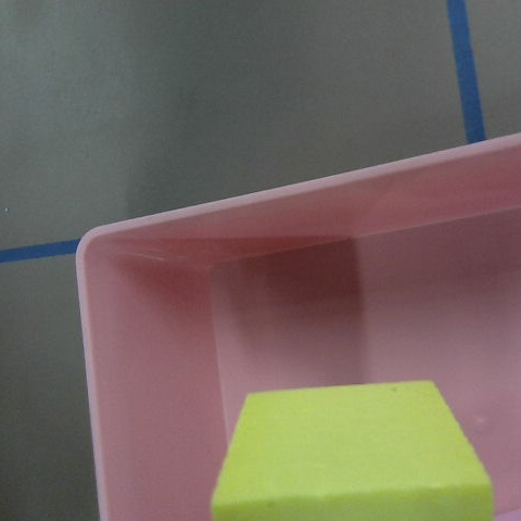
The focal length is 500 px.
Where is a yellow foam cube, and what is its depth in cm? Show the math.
Location: (352, 450)
Endpoints: (229, 450), (474, 450)
Apparent size = 474 - 229 = 245 px
Physical size ≈ 4.9 cm
Distance = focal length × physical size / apparent size = 500 × 4.9 / 245 = 10.0 cm
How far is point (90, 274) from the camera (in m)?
0.220
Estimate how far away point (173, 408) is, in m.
0.255
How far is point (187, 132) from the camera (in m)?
0.329
